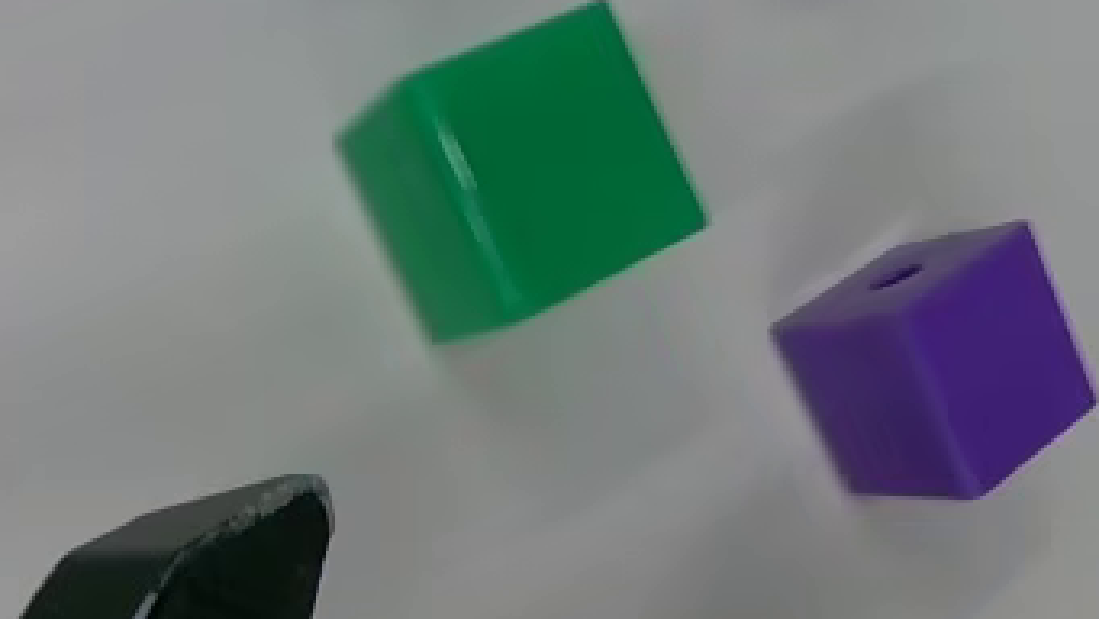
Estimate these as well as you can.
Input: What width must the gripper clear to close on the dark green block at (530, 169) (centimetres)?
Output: 3.7 centimetres.
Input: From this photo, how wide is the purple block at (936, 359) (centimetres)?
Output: 3.7 centimetres.
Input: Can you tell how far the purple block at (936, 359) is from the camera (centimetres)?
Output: 16.4 centimetres.
